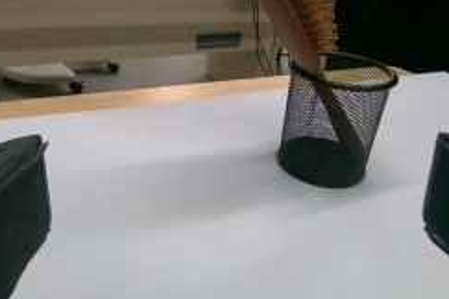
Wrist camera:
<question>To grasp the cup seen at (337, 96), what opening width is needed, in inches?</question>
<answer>roughly 3.0 in</answer>
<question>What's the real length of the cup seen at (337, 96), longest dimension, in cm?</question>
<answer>roughly 12.8 cm</answer>
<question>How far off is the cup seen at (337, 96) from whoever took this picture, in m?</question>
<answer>roughly 0.314 m</answer>
